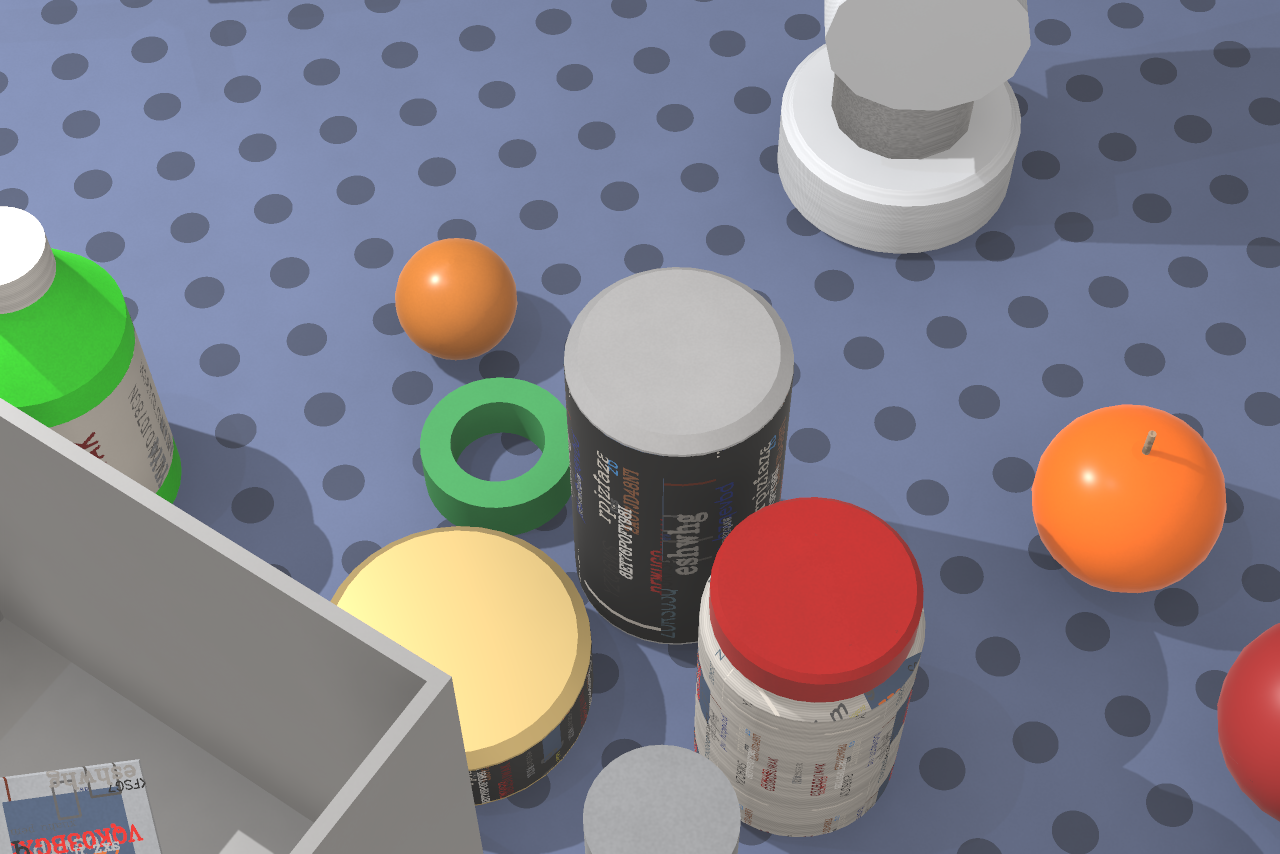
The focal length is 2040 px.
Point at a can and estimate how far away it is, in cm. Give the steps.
Pixel: (487, 643)
Endpoints: (411, 535), (566, 753)
Size in pixels = √((566 - 411)² + (753 - 535)²) = 267 px
Actual size ≈ 8.5 cm
Depth = focal length · actual size / size in pixels = 2040 · 8.5 / 267 = 64.9 cm
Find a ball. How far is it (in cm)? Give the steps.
Pixel: (456, 299)
Endpoints: (395, 299), (516, 299)
Size in pixels = 516 - 395 = 121 px
Actual size ≈ 4.2 cm
Depth = focal length · actual size / size in pixels = 2040 · 4.2 / 121 = 70.8 cm
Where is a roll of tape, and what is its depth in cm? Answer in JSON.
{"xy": [487, 417], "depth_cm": 70.2}
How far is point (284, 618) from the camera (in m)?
0.50
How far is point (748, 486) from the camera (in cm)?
59.3
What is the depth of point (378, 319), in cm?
73.9
